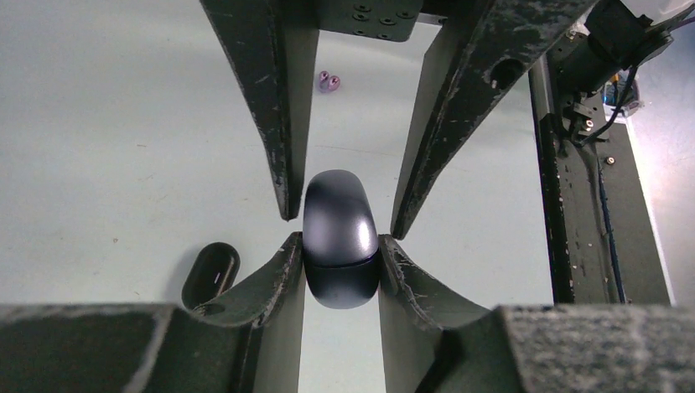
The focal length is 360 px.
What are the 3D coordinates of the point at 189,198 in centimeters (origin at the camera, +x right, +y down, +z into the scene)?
(-16.2, 0.2, 37.1)

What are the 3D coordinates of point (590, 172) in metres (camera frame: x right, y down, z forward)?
(0.313, -0.031, 0.459)

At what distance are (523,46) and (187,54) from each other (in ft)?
1.48

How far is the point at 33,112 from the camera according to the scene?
0.38m

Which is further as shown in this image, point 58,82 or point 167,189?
point 58,82

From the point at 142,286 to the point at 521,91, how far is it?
52.2 centimetres

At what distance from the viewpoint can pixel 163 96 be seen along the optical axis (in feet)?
1.35

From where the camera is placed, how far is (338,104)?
44.6 centimetres

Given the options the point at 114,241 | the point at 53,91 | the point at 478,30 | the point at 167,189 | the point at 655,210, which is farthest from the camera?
the point at 655,210

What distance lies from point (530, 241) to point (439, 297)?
0.38 meters

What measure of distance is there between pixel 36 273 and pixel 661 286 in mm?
646

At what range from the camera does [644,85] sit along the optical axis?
545 mm

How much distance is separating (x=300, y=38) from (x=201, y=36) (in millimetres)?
417

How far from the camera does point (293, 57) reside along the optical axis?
10.1cm

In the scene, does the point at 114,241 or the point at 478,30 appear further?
the point at 114,241

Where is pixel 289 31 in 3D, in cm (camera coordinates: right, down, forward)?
(-1.5, -4.4, 9.5)

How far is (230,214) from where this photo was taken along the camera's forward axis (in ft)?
1.22

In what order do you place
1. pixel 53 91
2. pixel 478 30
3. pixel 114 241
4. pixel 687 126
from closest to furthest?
1. pixel 478 30
2. pixel 114 241
3. pixel 53 91
4. pixel 687 126

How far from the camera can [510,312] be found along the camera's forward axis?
0.04 meters

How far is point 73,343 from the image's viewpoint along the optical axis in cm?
3.2

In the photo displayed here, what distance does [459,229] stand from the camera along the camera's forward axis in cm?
40.4

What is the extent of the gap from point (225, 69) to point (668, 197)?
0.59 metres

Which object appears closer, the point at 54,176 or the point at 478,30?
the point at 478,30
